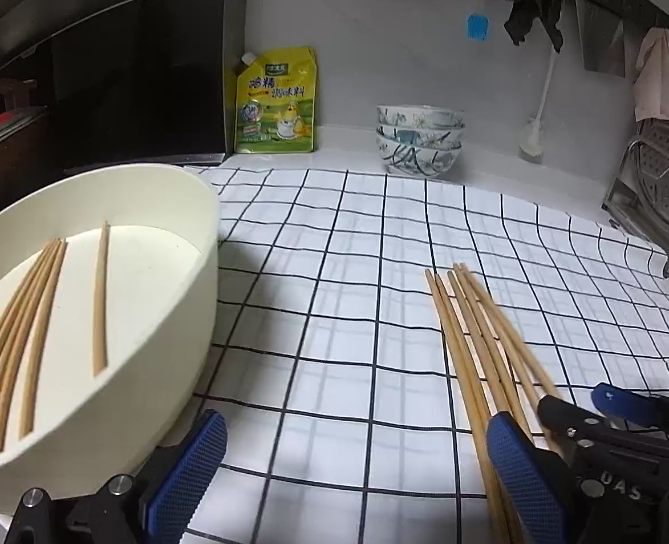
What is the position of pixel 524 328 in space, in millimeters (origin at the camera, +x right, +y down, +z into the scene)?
(147, 40, 238)

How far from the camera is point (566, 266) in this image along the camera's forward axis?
0.319 metres

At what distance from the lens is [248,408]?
17.6 centimetres

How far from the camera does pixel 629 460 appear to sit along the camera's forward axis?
80 mm

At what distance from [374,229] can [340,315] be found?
124 millimetres

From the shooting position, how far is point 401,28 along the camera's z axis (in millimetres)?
428

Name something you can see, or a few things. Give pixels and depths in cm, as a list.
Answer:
- cream tub [146, 334]: 11.0 cm

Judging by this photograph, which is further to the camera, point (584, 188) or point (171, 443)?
point (584, 188)

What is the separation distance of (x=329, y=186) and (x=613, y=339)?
0.335m

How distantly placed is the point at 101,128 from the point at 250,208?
0.395m

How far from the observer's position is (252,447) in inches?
6.18

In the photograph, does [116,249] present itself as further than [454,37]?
No

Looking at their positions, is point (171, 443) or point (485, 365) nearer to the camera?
point (171, 443)

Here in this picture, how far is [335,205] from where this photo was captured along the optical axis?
0.369 m

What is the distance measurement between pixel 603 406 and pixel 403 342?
14.9 cm

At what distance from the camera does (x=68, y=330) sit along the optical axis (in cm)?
18.1

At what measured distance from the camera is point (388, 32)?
0.435 metres

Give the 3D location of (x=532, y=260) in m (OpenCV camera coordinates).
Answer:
(0.204, -0.018, 0.320)
